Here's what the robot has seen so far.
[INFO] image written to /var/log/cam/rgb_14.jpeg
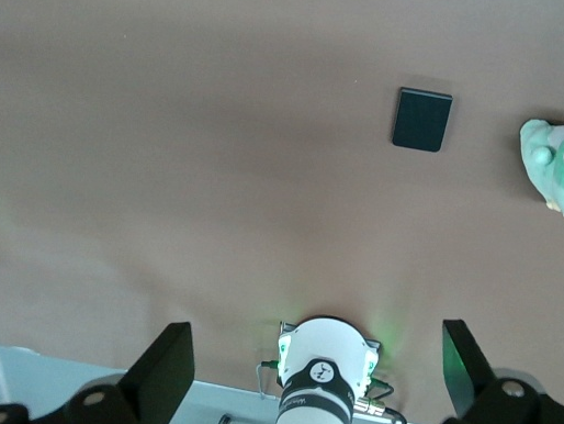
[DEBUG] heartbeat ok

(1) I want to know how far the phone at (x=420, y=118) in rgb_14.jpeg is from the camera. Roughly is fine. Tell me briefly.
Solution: Maybe 60 cm.
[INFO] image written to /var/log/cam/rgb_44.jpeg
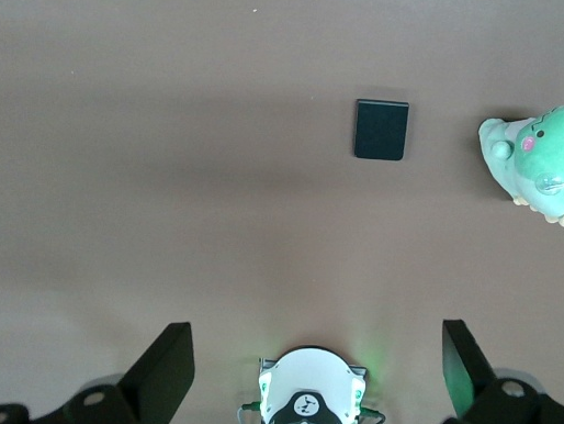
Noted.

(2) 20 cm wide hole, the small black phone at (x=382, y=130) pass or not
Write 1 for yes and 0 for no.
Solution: 1
